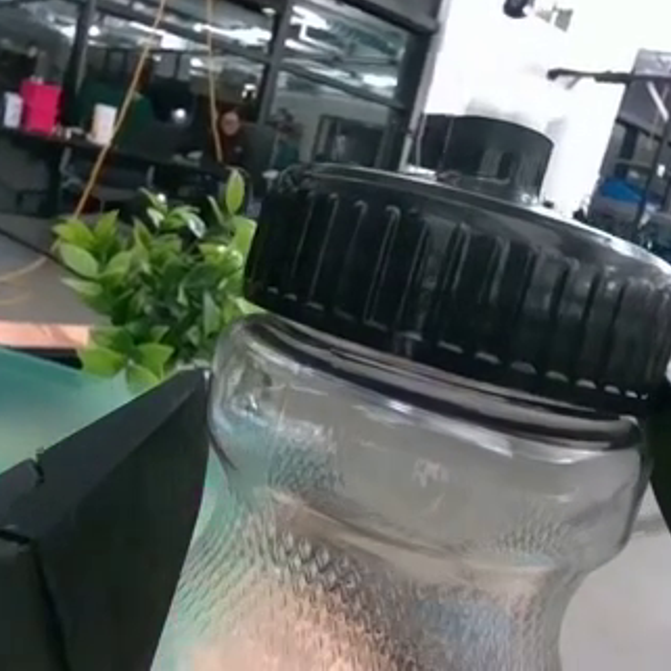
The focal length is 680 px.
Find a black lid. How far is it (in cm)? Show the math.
Position in the image: (473, 285)
Endpoints: (443, 369), (488, 197)
Apparent size = √((488 - 443)² + (369 - 197)²) = 178 px
True size ≈ 2.1 cm
Distance from the camera = focal length × true size / apparent size = 680 × 2.1 / 178 = 8.0 cm
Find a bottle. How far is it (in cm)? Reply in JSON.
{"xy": [435, 379], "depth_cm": 7.7}
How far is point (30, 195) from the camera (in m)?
3.794
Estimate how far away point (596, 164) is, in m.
4.187
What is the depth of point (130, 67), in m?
4.176
